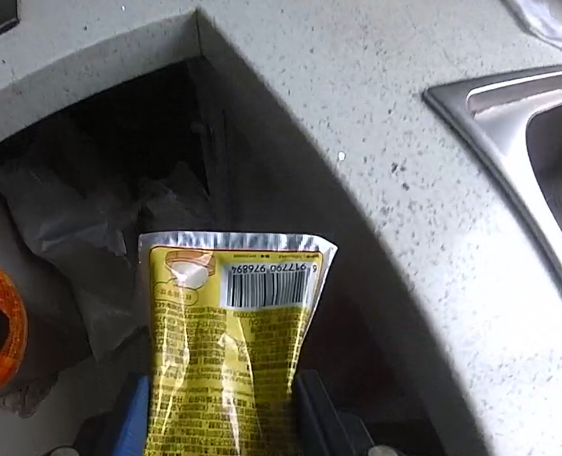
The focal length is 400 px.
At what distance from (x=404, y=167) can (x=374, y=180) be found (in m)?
0.020

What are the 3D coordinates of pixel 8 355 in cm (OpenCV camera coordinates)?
(-10.3, 4.6, 11.7)

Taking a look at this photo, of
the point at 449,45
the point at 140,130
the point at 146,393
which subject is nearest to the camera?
the point at 146,393

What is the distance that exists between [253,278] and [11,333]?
95mm

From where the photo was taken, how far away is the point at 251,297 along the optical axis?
4.70 inches

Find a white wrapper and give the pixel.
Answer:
(535, 17)

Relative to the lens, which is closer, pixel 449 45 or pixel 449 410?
pixel 449 410

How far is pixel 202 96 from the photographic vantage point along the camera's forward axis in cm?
37.6

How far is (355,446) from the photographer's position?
8.0 cm

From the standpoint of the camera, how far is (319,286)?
123 mm

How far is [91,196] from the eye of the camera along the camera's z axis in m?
0.552

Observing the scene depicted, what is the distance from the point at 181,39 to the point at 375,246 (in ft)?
0.734

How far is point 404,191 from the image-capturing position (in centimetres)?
17.9

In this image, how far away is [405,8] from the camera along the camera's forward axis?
10.56 inches

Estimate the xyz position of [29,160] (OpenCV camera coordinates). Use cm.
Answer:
(-35.5, -11.0, 47.8)

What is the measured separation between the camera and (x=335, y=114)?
20.0 centimetres

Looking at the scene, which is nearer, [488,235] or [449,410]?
[449,410]

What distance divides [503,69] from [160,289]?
28.4 cm
